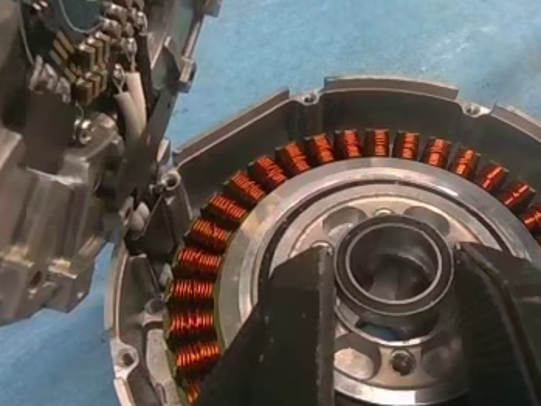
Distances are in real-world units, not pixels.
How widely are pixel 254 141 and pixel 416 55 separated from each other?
8.1 centimetres

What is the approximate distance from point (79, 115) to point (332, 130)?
61mm

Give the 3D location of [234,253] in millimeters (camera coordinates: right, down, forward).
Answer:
(-6, 9, 110)

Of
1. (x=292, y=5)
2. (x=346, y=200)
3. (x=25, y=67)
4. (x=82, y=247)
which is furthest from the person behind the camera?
(x=292, y=5)

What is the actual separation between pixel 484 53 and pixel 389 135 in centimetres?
7.4

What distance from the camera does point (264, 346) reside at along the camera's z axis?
7.1 cm

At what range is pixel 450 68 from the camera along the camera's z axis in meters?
0.18

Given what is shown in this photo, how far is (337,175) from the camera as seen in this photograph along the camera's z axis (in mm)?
118

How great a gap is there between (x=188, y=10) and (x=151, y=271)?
46 millimetres

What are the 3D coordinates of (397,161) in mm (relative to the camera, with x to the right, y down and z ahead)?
(26, -8, 120)

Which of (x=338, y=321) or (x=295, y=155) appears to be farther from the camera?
(x=295, y=155)

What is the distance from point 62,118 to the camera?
0.256 feet

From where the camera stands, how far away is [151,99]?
10.0 centimetres

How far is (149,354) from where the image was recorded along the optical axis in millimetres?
101

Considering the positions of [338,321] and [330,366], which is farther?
[338,321]

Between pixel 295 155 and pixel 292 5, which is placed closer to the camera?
pixel 295 155

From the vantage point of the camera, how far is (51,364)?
12.7cm

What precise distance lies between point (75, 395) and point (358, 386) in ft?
0.20

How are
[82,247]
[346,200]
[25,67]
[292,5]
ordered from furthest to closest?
[292,5], [346,200], [82,247], [25,67]

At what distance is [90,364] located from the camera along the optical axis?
127 millimetres

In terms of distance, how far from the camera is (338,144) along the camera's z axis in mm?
127

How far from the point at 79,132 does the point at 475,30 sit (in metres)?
0.15

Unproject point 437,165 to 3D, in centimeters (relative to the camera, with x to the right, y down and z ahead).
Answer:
(3.4, -0.8, 12.2)
